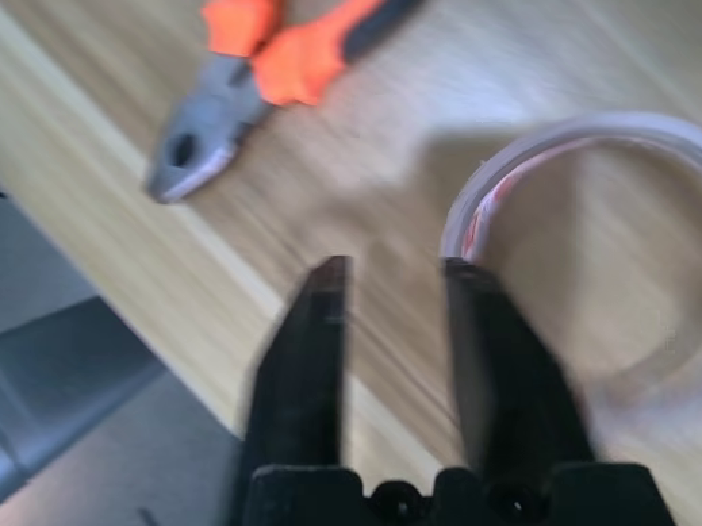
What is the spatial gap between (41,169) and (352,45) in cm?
13.0

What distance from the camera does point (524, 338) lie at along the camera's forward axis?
0.103 m

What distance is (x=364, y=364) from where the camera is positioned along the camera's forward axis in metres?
0.192

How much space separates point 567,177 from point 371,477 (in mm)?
125

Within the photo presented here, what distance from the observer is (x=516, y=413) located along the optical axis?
0.087 meters

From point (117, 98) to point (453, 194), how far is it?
12.6 centimetres

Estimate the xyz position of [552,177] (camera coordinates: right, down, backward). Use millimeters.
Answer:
(64, -27, -168)

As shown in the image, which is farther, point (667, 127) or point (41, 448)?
point (41, 448)

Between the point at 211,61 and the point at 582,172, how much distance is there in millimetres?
124

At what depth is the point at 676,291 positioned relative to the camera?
16.6 centimetres

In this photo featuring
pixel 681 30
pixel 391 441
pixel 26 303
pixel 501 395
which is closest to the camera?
pixel 501 395

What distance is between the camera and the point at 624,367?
6.84 inches

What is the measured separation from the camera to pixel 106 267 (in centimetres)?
20.6

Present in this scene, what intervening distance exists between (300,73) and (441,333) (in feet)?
0.317

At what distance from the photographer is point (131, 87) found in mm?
192

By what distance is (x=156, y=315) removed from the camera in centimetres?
20.5

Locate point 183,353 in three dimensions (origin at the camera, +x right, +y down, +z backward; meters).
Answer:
(-0.063, 0.034, -0.205)

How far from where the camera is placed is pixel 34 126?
0.202 metres

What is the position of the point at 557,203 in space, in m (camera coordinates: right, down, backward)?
(0.066, -0.019, -0.169)

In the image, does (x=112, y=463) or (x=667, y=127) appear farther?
(x=112, y=463)

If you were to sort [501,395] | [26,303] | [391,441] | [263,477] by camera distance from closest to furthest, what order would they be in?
[263,477] → [501,395] → [391,441] → [26,303]

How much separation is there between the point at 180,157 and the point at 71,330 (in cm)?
20.4

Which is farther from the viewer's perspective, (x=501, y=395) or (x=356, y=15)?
(x=356, y=15)
